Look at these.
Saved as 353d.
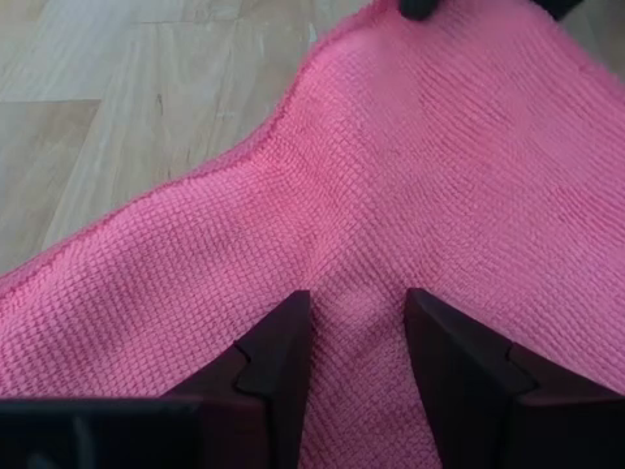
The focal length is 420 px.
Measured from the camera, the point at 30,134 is 143 millimeters away.
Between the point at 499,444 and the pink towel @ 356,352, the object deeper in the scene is the pink towel @ 356,352.
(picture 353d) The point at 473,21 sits 142 millimeters from the camera.
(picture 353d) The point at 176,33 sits 161 millimeters from the camera.
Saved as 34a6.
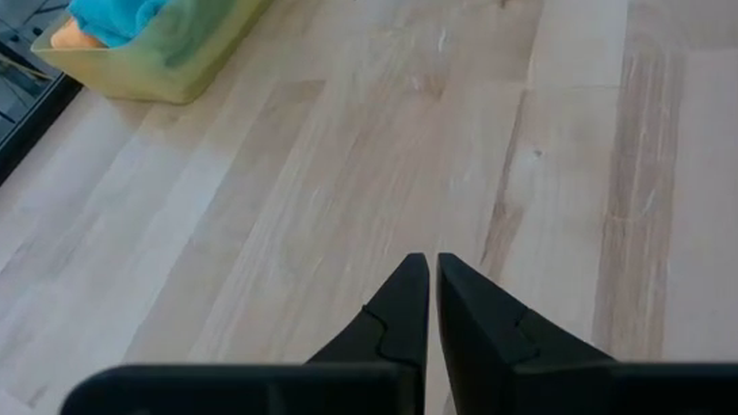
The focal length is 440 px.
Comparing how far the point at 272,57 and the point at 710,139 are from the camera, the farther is the point at 272,57.
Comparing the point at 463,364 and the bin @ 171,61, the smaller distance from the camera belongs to the point at 463,364.
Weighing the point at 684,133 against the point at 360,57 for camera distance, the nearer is the point at 684,133.
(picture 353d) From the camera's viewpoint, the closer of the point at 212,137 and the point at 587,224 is the point at 587,224.
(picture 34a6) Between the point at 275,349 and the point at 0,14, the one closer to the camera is the point at 275,349.
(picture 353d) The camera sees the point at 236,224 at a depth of 119 millimeters.
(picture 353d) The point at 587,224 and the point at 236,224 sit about 96 millimeters from each other.
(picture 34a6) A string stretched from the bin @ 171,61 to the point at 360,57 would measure 159 millimeters.
